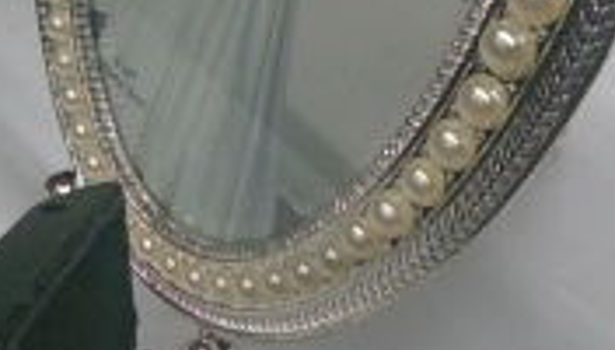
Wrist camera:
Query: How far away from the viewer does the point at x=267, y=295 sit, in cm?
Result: 13.8
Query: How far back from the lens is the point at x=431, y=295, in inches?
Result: 7.1
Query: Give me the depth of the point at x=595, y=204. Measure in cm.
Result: 19.9
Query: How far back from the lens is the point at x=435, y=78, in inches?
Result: 4.2
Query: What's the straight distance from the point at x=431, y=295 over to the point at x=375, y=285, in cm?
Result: 6.2
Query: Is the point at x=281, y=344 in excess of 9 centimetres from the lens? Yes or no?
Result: Yes
